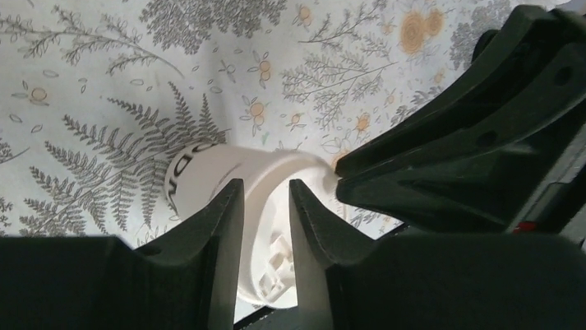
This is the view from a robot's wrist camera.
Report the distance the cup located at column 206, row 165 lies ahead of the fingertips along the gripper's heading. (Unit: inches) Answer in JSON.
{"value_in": 2.0}
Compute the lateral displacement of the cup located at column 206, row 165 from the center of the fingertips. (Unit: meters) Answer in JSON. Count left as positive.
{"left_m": 0.041}
